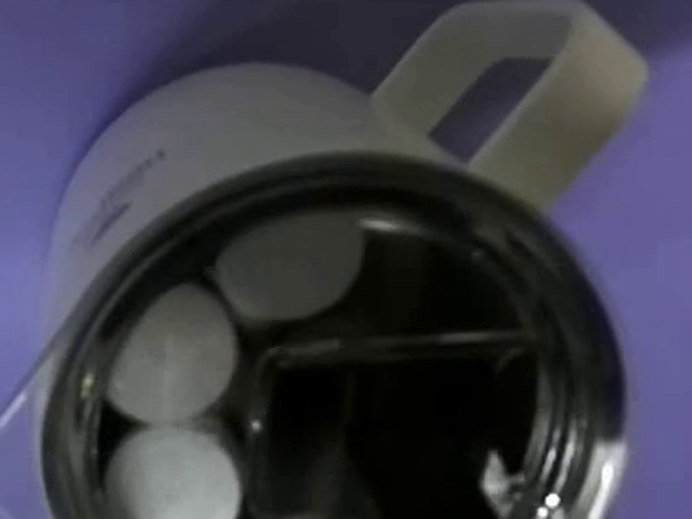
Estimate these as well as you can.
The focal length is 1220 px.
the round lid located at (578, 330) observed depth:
0.176 meters.
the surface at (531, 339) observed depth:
0.179 meters.
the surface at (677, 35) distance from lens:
0.273 meters.
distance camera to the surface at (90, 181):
0.224 meters.
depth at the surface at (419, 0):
0.259 meters.
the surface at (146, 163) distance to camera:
0.193 meters.
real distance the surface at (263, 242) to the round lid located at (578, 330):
0.046 meters.
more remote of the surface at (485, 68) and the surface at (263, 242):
The surface at (485, 68).
